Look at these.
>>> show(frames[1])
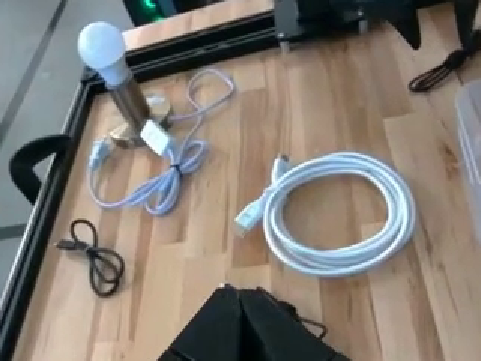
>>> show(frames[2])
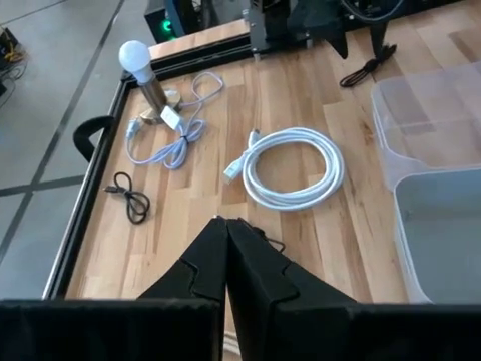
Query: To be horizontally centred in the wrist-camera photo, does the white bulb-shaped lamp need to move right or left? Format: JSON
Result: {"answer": "right"}
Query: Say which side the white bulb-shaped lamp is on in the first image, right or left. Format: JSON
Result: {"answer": "left"}
